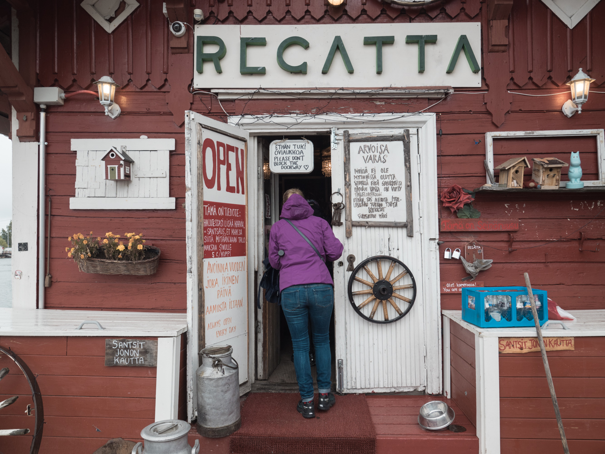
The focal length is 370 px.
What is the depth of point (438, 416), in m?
2.859
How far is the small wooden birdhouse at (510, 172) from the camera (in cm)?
338.7
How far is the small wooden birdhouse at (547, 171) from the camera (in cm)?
338.1
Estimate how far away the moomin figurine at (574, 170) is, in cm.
337.7
